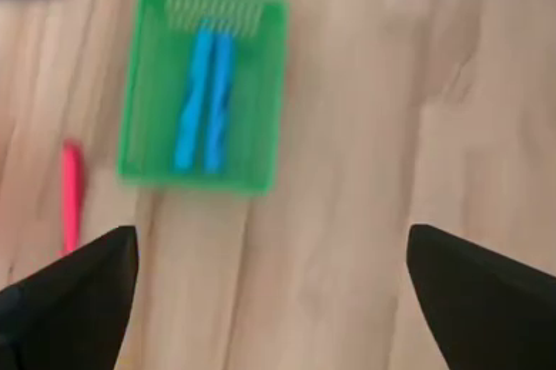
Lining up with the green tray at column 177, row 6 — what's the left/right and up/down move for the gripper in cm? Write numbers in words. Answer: Left by six centimetres, up by five centimetres.
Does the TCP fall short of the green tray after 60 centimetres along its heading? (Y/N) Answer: N.
